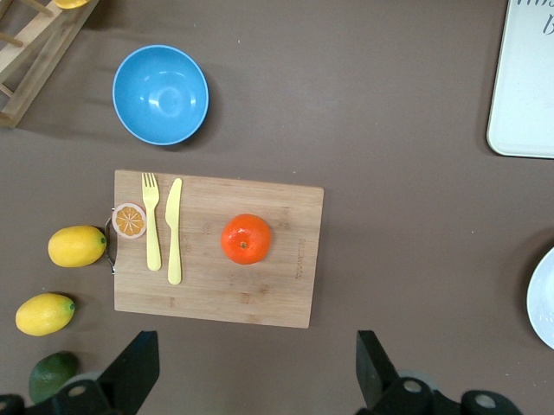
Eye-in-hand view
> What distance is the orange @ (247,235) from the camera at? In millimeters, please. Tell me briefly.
Looking through the camera, the orange @ (247,235) is about 477 mm away.
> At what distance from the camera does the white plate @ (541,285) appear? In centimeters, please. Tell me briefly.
The white plate @ (541,285) sits 54.0 cm from the camera.
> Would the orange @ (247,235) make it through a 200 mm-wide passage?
Yes.
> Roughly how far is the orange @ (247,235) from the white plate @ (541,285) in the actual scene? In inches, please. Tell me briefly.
As the crow flies, the orange @ (247,235) to the white plate @ (541,285) is 19.0 in.
